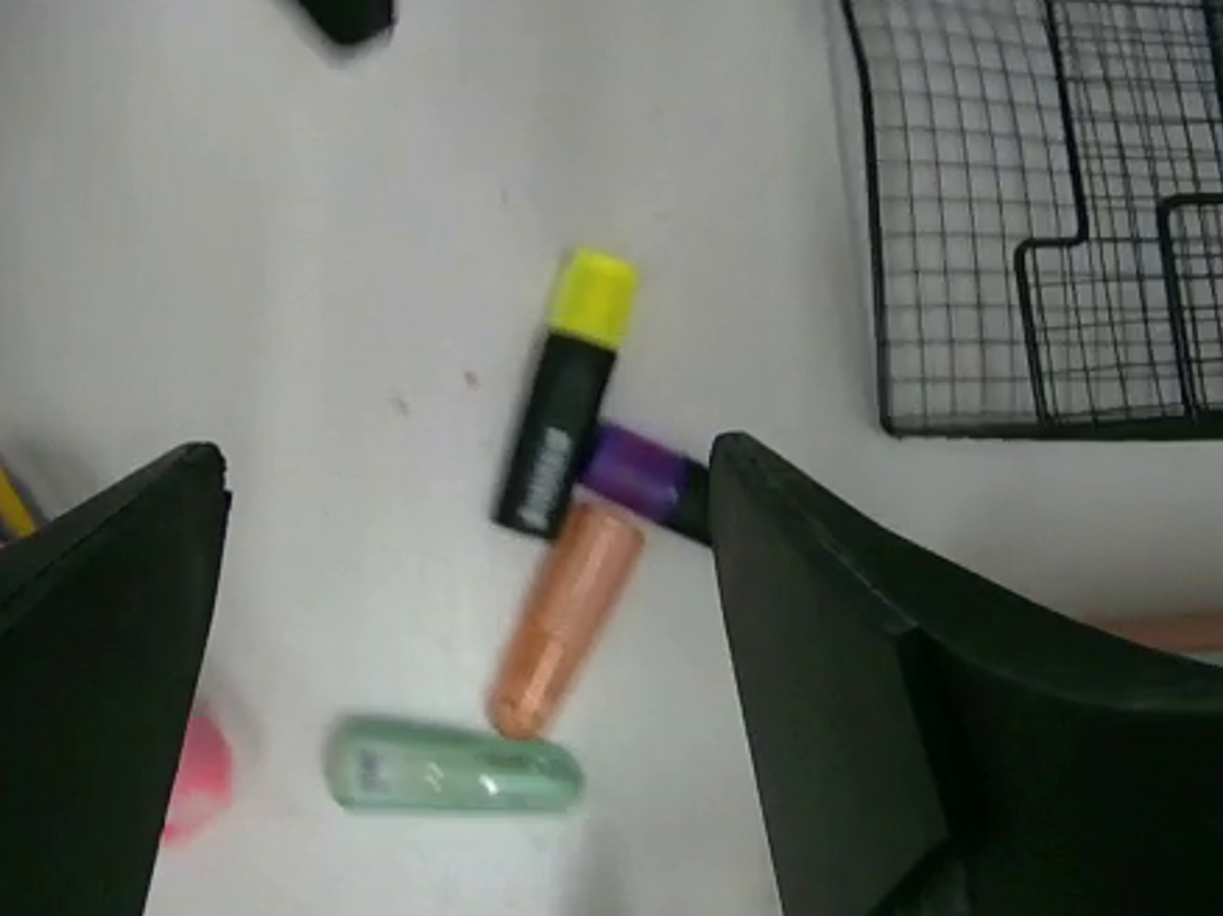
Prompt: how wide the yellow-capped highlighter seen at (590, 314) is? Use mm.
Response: About 25 mm.

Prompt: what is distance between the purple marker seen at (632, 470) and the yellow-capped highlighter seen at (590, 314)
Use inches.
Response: Approximately 2.2 in.

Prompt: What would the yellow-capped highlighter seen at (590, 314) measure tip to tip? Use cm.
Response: Somewhere around 10.1 cm.

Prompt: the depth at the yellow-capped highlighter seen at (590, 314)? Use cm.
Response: I'd estimate 39.4 cm.

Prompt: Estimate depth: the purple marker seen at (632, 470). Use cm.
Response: It's about 38.8 cm away.

